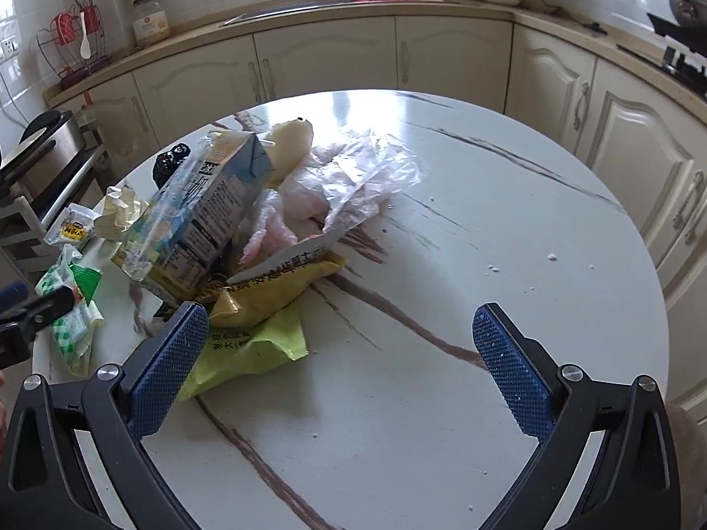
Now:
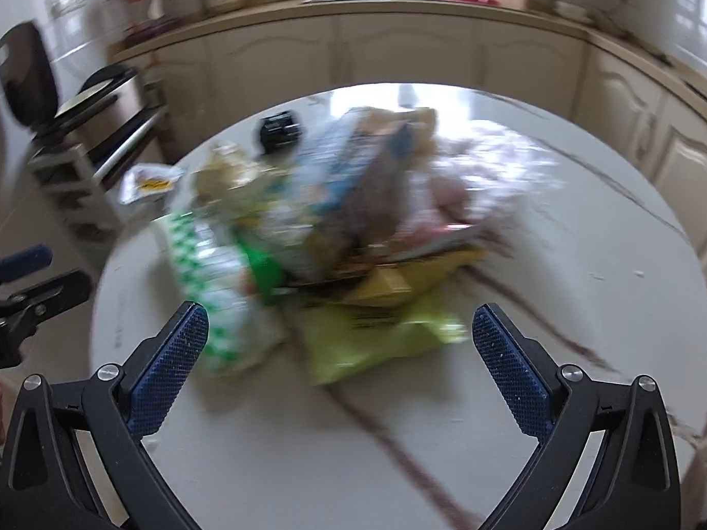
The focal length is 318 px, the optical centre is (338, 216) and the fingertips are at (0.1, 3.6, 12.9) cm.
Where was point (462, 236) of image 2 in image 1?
[307, 250]
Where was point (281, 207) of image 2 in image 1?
[135, 247]
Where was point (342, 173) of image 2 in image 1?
[183, 207]
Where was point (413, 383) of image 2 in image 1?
[271, 398]
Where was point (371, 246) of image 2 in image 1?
[227, 270]
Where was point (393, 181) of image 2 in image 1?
[250, 202]
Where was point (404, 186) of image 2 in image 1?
[259, 205]
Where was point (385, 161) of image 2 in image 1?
[230, 186]
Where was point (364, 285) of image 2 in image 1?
[214, 308]
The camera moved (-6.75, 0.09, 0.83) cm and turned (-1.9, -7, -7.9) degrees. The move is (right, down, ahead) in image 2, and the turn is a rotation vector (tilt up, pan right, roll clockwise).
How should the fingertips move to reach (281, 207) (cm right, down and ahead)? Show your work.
Same point in image 1: (135, 247)
Lens distortion: too large to triangulate
Depth ≈ 15.7 cm
Right of the camera = (x - centre x) · depth / focal length = (281 - 338) · 15.7 / 318 = -2.8 cm
Down from the camera = (y - centre y) · depth / focal length = (207 - 216) · 15.7 / 318 = -0.4 cm
From the fingertips = (right, down, depth) - fingertips = (-2.8, -0.4, 15.7) - (0.1, 3.6, 12.9) = (-2.9, -4.0, 2.8) cm
Is that point where the fingertips would close? no
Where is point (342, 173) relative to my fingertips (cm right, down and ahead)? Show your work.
Same point in image 1: (183, 207)
Lens distortion: too large to triangulate
Depth ≈ 16.2 cm
Right of the camera = (x - centre x) · depth / focal length = (342 - 338) · 16.2 / 318 = 0.2 cm
Down from the camera = (y - centre y) · depth / focal length = (173 - 216) · 16.2 / 318 = -2.2 cm
From the fingertips = (right, down, depth) - fingertips = (0.2, -2.2, 16.2) - (0.1, 3.6, 12.9) = (0.1, -5.8, 3.3) cm
Is that point where the fingertips would close? no
